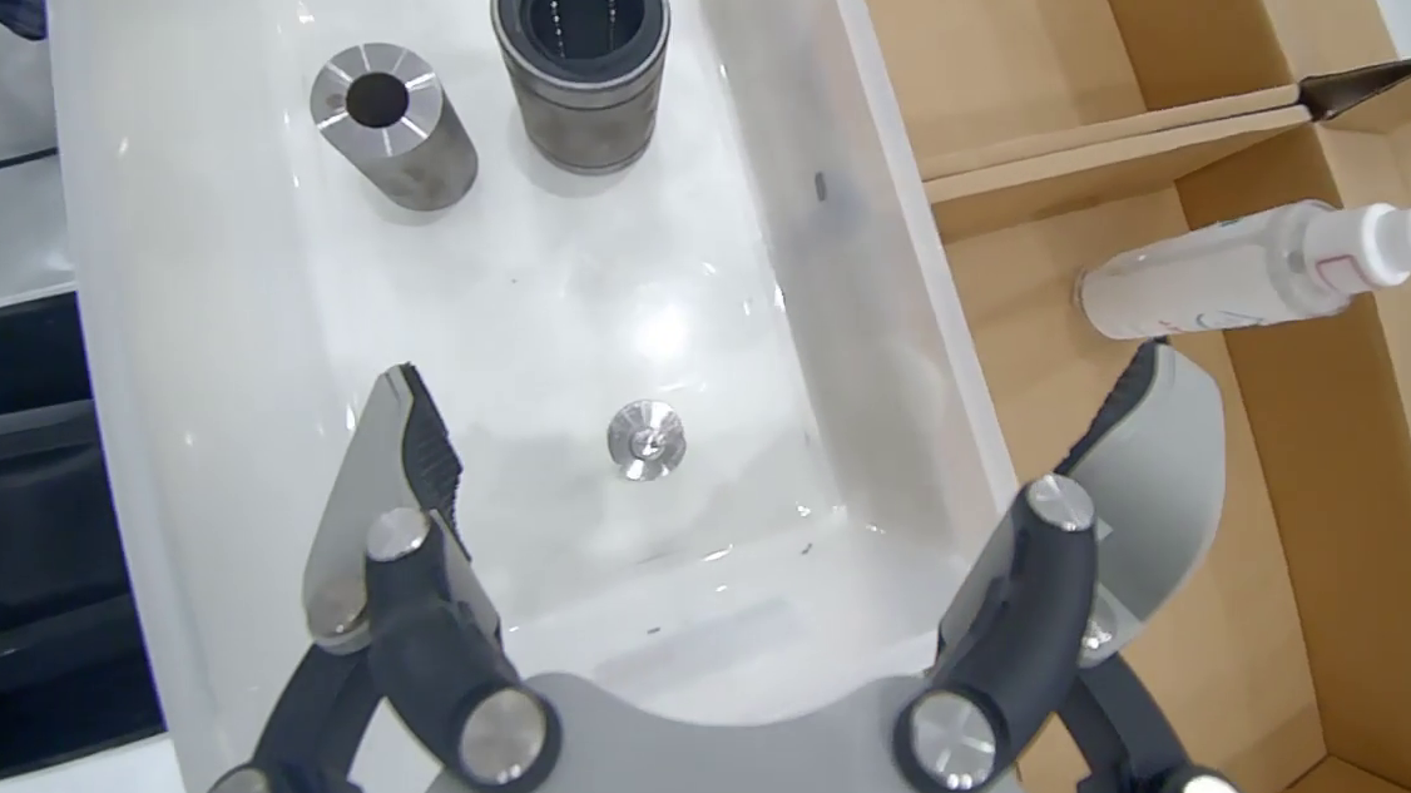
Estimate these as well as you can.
At what distance from the camera does the white bottle appear, in inches? Number only.
7.4
From this photo, how wide is the small disc, in inches? Number only.
1.2
Which of the small disc and the steel sleeve is at the front, depth-wise?
steel sleeve
Find the real distance, not the image one, between the steel sleeve @ [395, 128] and the small disc @ [645, 441]. Report lengths in inches. Number only.
5.3
